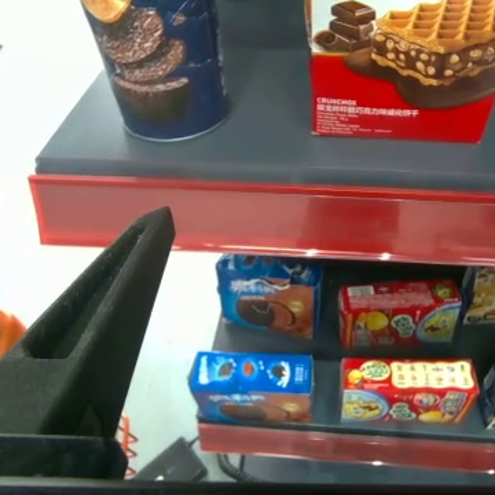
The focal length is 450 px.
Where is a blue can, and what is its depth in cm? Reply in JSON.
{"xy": [162, 69], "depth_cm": 23.4}
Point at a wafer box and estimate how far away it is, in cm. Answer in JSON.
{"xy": [417, 69], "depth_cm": 22.8}
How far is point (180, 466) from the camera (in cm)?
95.1
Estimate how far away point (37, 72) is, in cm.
216.3
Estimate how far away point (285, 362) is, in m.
0.514
